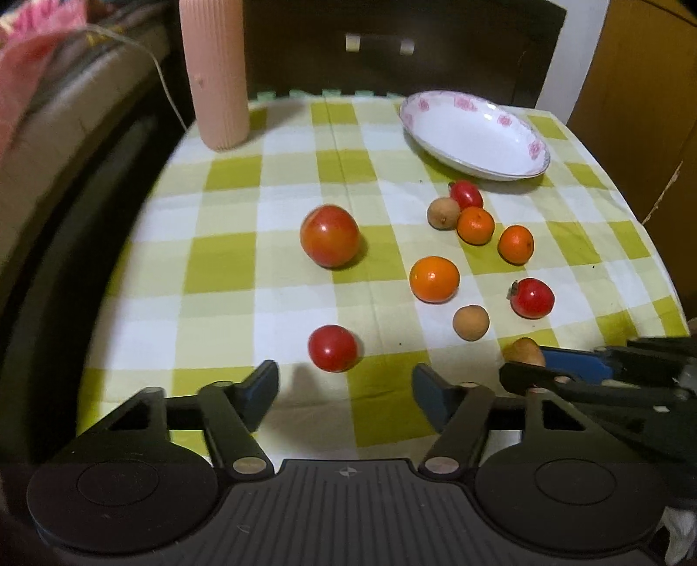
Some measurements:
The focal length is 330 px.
The difference in camera distance, the spot at pixel (506, 98) minus the small red tomato @ (332, 348), is 223 mm.
From the viewpoint of this photo, the spot at pixel (414, 162) is 321 mm away.
The spot at pixel (508, 422) lies at roughly 84 mm from the camera.
The estimated distance from the spot at pixel (414, 162) to the small red tomato @ (332, 348) is 234 mm.
Measured from the camera, the farther of the spot at pixel (368, 358) and the spot at pixel (165, 207) is the spot at pixel (165, 207).
In camera coordinates, the spot at pixel (529, 48) has a depth of 323 mm.
